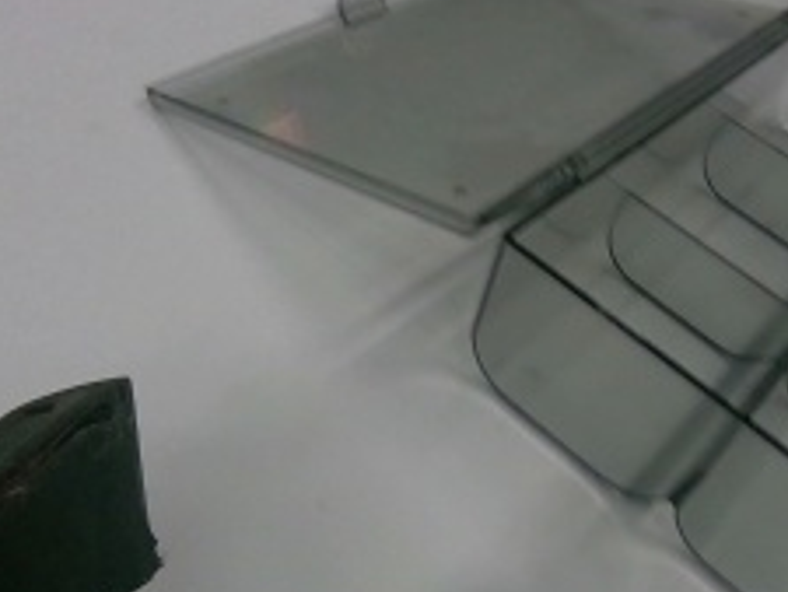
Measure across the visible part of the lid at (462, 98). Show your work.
Actual size: about 15.5 cm
Endpoints: (155, 98), (695, 98)
Apparent size = 695 - 155 = 540 px
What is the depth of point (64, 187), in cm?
20.1
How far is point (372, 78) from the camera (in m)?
0.25
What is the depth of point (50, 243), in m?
0.19
